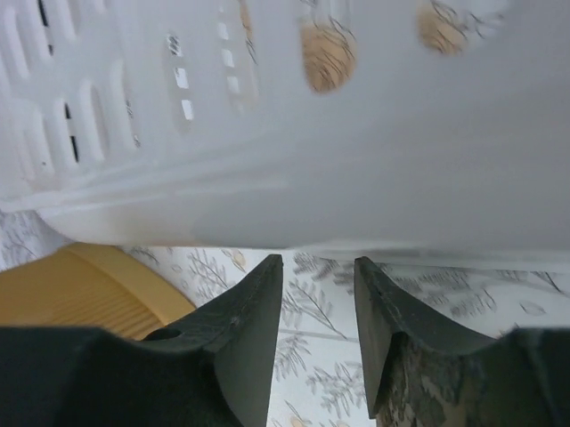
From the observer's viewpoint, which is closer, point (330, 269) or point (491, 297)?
point (491, 297)

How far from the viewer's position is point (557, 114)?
10.1 centimetres

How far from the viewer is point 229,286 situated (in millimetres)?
216

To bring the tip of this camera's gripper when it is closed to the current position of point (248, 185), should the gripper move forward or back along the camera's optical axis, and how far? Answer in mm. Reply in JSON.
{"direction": "forward", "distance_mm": 35}

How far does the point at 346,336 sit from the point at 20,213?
417 mm

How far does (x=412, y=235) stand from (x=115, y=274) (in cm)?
21.0

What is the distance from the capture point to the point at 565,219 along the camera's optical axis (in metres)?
0.104

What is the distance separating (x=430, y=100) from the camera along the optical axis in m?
0.122

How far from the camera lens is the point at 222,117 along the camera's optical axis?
184mm

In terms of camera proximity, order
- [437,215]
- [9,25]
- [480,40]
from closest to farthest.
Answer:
[480,40]
[437,215]
[9,25]

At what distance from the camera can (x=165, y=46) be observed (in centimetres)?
19.7

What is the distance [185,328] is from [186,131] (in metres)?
0.141

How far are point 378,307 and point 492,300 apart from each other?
56 millimetres

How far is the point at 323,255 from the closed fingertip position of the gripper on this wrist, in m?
0.017

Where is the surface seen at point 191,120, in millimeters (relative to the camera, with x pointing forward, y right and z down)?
(198, -47, -47)

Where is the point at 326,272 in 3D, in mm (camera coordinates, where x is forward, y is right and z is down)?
(166, 18, 26)

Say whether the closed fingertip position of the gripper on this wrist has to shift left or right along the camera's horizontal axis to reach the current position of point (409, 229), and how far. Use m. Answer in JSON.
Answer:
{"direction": "right", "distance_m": 0.032}

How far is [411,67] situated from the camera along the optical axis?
0.124m

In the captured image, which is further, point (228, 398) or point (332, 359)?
point (332, 359)

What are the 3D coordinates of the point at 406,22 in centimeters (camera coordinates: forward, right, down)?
(12.2, 3.9, -6.2)

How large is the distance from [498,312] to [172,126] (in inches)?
6.83

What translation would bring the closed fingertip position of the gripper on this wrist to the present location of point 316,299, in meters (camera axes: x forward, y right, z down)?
(0.026, 0.002, 0.019)

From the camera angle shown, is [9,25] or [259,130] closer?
[259,130]

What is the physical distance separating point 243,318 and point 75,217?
0.229 m

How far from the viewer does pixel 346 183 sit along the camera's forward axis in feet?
0.495

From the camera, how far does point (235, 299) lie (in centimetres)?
9.8

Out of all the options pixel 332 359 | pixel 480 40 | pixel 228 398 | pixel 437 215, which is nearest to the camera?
pixel 228 398
